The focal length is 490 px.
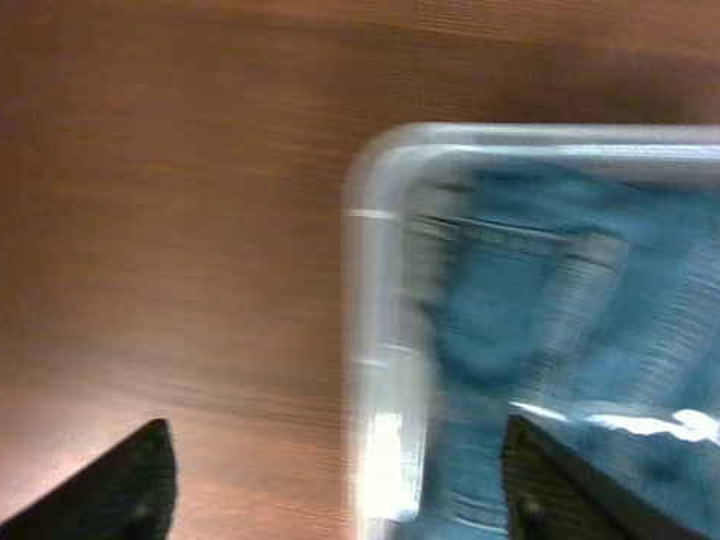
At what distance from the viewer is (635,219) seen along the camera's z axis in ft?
0.995

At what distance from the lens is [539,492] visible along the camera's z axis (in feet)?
0.258

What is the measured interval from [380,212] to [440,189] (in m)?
0.040

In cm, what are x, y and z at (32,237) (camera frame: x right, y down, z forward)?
(-23.0, -2.3, 33.1)

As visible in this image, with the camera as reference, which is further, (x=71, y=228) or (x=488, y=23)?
(x=71, y=228)

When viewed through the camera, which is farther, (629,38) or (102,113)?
(102,113)

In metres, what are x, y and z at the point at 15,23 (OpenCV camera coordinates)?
(-0.227, -0.162, 0.310)

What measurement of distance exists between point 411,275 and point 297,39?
0.540 feet

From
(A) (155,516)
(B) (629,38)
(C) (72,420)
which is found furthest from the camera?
(C) (72,420)

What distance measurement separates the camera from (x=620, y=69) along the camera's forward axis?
0.964ft

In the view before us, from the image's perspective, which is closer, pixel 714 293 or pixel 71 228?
pixel 714 293

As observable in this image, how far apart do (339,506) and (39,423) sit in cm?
23.1

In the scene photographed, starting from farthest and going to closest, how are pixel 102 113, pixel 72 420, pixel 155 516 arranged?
pixel 72 420
pixel 102 113
pixel 155 516

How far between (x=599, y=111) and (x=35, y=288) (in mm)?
393

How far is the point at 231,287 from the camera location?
1.074 ft

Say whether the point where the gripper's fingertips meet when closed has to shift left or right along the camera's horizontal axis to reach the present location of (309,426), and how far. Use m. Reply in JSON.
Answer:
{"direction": "left", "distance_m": 0.031}

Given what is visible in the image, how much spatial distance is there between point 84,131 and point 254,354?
18.8cm

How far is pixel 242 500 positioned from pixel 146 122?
27.4 centimetres

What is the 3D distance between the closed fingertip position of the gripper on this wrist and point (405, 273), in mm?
229

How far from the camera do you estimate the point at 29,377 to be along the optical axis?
0.347 metres

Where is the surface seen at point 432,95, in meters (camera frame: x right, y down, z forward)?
(0.045, -0.108, 0.302)

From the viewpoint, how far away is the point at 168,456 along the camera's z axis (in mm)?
92

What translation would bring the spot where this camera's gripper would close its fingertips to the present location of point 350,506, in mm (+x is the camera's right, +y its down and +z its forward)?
(-3, 135, 252)

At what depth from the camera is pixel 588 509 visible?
0.064 meters

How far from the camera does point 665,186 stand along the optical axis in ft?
0.983

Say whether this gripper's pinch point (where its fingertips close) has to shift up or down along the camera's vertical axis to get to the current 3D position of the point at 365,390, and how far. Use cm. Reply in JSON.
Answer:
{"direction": "down", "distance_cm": 4.9}

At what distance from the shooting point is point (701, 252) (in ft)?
0.995
